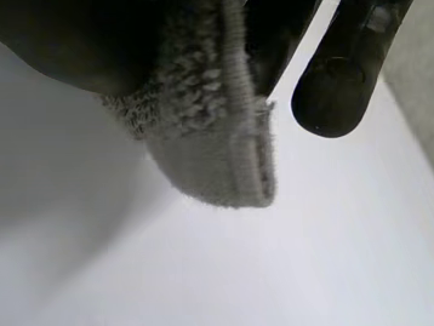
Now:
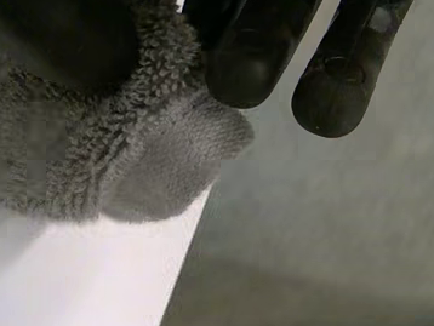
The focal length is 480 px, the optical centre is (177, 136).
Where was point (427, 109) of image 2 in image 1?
out of view
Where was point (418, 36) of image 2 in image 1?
out of view
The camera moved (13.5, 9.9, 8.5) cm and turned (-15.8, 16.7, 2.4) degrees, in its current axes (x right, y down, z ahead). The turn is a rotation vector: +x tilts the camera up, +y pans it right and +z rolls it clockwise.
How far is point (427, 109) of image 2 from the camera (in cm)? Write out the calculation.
Same point in image 1: out of view, so can't triangulate
Depth ≈ 60.2 cm
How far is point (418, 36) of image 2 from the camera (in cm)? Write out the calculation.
Same point in image 1: out of view, so can't triangulate
Depth ≈ 55.9 cm
